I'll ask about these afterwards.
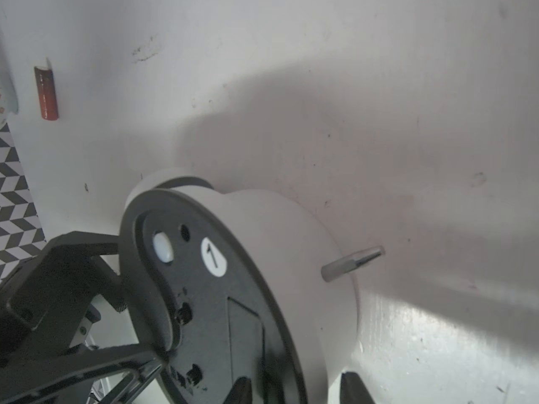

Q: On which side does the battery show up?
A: left
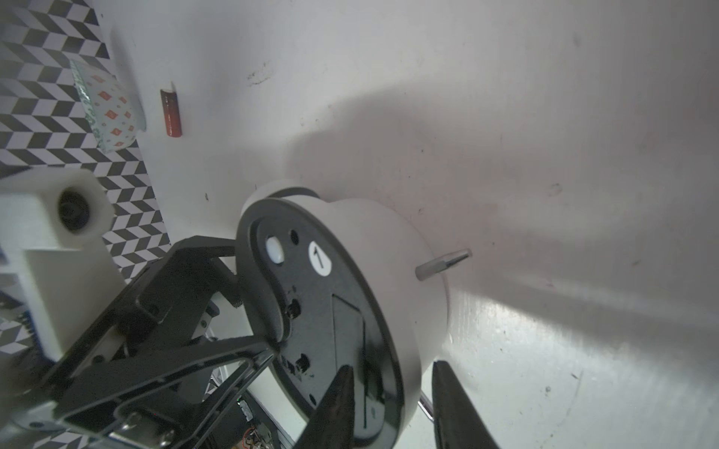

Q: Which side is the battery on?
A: left
